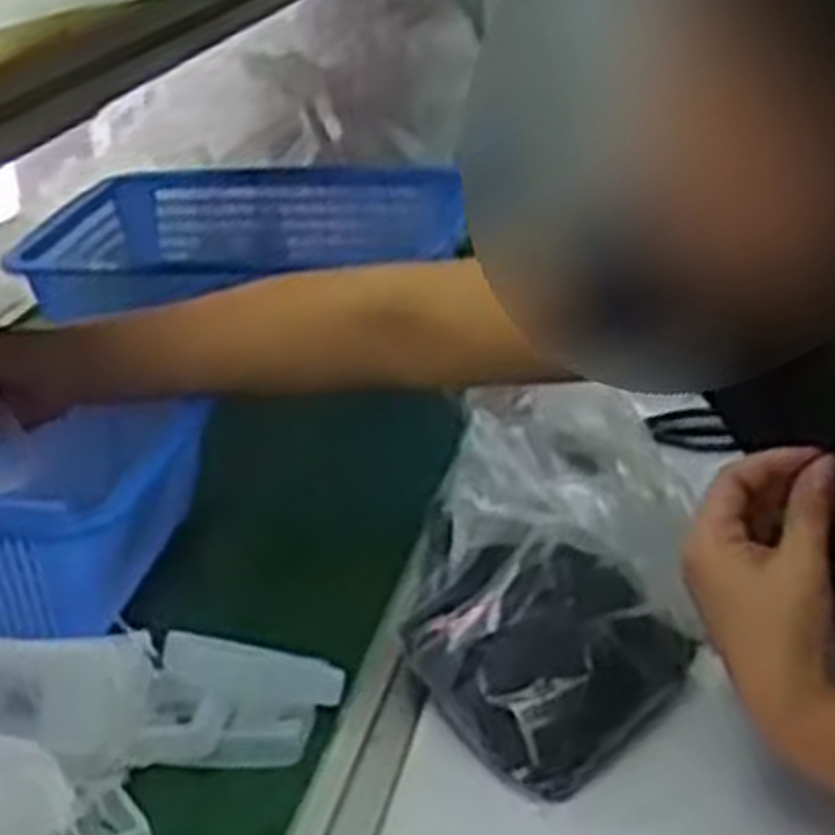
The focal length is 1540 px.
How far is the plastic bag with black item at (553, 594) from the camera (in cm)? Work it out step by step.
Edge pixels: (550, 387), (550, 801)
Physical size ≈ 22.1 cm
Size in pixels = 801 − 387 = 414 px
Depth = focal length × physical size ÷ size in pixels = 1540 × 22.1 ÷ 414 = 82.2 cm
